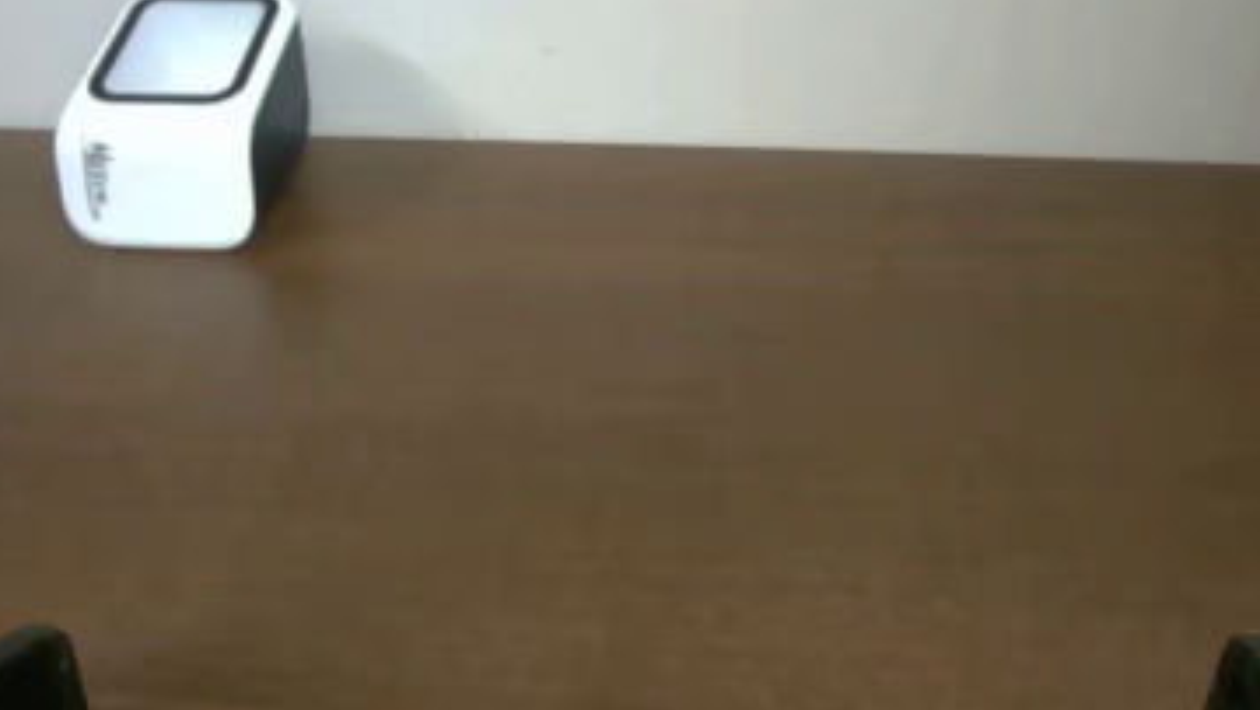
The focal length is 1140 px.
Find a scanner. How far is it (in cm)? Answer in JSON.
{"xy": [183, 120], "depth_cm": 49.9}
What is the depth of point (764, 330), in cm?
46.6
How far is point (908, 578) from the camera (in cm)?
34.4
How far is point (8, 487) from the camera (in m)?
0.378
